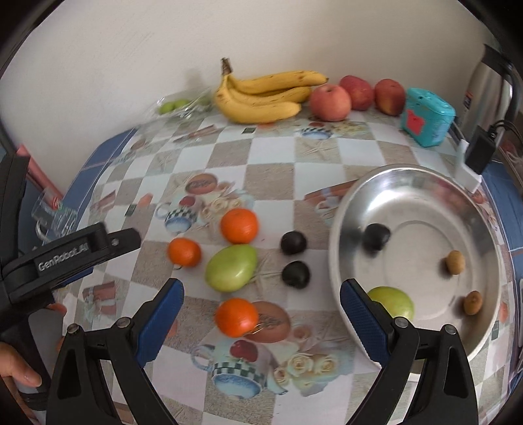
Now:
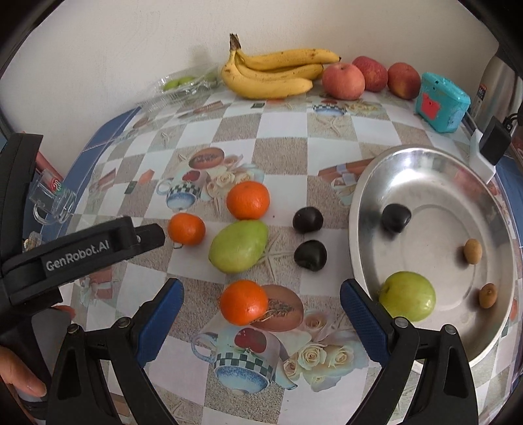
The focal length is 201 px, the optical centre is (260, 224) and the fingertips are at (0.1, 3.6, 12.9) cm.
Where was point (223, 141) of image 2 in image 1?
[216, 167]
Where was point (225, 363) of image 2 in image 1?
[222, 371]
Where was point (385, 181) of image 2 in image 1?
[368, 202]
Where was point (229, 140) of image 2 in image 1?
[222, 166]
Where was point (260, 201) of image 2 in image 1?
[250, 227]
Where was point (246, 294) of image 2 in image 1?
[239, 309]
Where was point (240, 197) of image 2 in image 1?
[232, 223]
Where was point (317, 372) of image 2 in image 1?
[305, 379]
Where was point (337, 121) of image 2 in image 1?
[323, 144]
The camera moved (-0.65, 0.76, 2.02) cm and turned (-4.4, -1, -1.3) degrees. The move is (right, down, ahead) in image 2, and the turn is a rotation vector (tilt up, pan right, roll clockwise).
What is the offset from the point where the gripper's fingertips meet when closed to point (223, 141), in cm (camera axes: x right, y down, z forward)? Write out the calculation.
In image 1: (216, 167)
Lens distortion: small
With the camera's turn undone = (216, 167) rotated by (4.4, 1, 1.3) degrees = (220, 149)
Disparity in y = 149 - 141 = 8 px, too small to triangulate
Estimated depth ≈ 26.1 cm
Right of the camera ≈ -5.2 cm
Down from the camera ≈ -11.7 cm
Offset = (right, down, depth) - fingertips = (-5.2, -11.7, 26.1) - (0.1, 3.6, 12.9) = (-5.3, -15.3, 13.2) cm
Would the fingertips close on that exact spot? no
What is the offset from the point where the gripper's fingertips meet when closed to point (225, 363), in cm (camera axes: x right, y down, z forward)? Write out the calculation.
In image 1: (222, 371)
Lens distortion: too large to triangulate
Estimated depth ≈ 13.8 cm
Right of the camera ≈ -3.0 cm
Down from the camera ≈ 11.6 cm
Offset = (right, down, depth) - fingertips = (-3.0, 11.6, 13.8) - (0.1, 3.6, 12.9) = (-3.1, 8.0, 0.9) cm
Would the fingertips close on that exact spot? no
